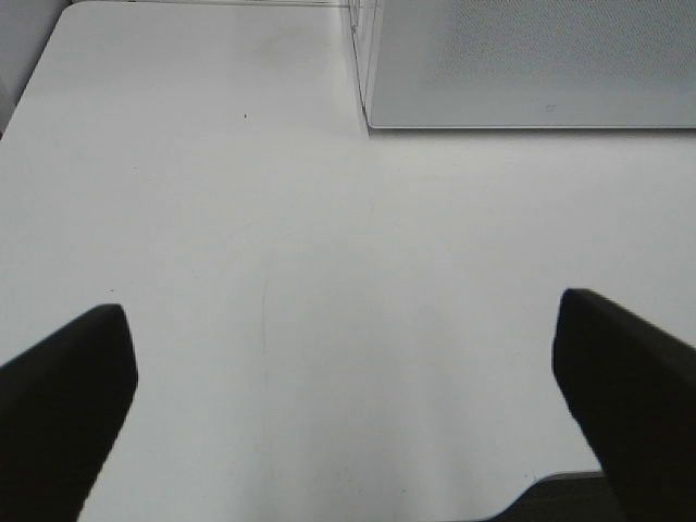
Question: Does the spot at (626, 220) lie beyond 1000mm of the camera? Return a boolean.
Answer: false

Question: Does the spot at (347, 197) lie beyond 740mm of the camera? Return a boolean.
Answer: false

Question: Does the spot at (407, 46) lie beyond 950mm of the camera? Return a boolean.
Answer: false

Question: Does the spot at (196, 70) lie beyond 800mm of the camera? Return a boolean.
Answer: false

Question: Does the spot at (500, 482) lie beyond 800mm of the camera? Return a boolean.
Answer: false

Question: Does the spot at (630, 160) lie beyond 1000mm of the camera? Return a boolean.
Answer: false

